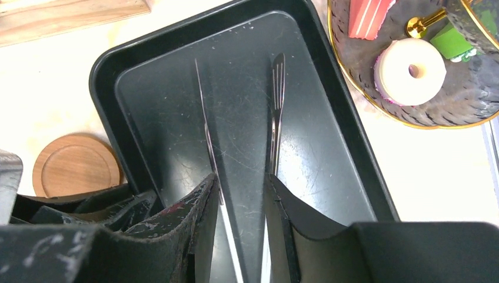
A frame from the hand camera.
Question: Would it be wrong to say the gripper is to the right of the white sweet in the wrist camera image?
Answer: yes

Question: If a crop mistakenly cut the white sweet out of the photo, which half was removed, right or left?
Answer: right

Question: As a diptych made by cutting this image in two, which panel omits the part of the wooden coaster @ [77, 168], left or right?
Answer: right

